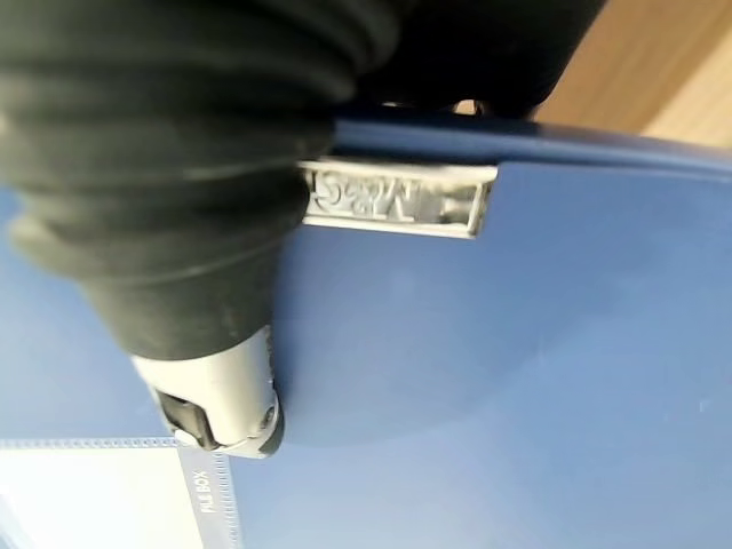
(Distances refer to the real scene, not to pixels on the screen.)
The distance of point (404, 514) from point (303, 442) is about 0.048 m.
From the viewpoint of this photo, point (594, 435) is 0.106 m away.
Between point (681, 293) and point (303, 442), the one that comes first in depth is point (681, 293).
The z-distance from the camera to point (404, 514) is 0.139 m.
Of point (228, 511) and point (607, 477), the one in front from the camera's view is point (607, 477).
